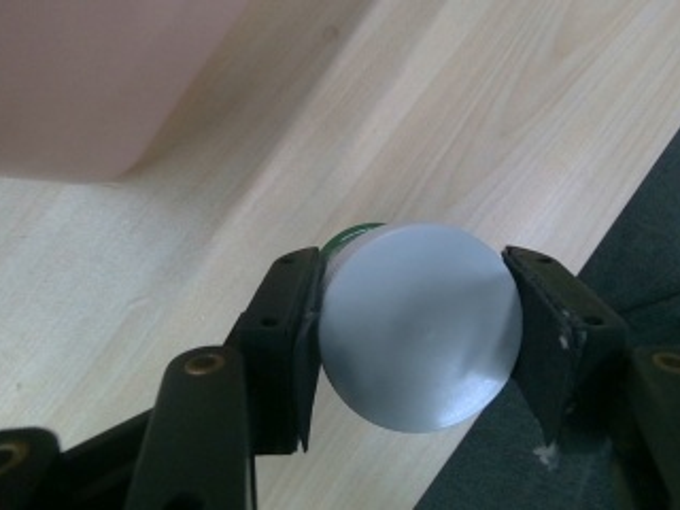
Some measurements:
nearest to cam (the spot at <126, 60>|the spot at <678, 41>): The spot at <126, 60>.
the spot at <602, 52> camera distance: 200 millimeters.
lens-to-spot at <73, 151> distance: 124 millimeters.
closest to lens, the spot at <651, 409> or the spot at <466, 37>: The spot at <651, 409>.
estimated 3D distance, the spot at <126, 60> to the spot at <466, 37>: 135 millimeters.
